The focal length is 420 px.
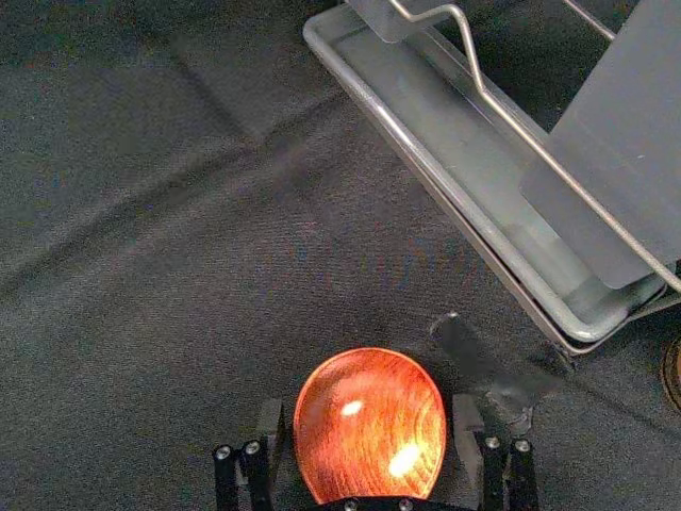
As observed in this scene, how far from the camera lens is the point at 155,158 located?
0.809 feet

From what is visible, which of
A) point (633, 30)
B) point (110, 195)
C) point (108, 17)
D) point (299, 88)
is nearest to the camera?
point (633, 30)

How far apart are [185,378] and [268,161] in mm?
126

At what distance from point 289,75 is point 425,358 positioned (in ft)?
0.624

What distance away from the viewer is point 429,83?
24.5 cm

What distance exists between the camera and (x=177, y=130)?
9.93 inches

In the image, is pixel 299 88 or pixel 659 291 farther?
pixel 299 88

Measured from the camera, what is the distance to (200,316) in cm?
21.2

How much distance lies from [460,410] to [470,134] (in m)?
0.146

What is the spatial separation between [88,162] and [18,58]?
3.98 inches

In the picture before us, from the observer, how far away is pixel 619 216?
0.473ft

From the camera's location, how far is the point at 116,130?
25.3 cm

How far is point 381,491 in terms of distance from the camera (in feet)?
0.540

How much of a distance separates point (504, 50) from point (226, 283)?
218mm

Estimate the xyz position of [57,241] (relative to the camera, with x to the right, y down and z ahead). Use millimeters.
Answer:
(-156, -8, 229)

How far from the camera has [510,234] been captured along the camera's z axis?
0.685 ft

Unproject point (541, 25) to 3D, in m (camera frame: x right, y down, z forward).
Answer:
(0.128, -0.147, 0.263)

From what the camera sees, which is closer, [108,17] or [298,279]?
[298,279]

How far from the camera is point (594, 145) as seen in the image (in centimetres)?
13.9

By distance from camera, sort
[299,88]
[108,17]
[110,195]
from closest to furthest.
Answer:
1. [110,195]
2. [299,88]
3. [108,17]

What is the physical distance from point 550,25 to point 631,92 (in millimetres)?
182

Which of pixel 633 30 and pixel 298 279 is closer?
pixel 633 30

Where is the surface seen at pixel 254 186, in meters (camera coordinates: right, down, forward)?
(-0.048, -0.039, 0.238)
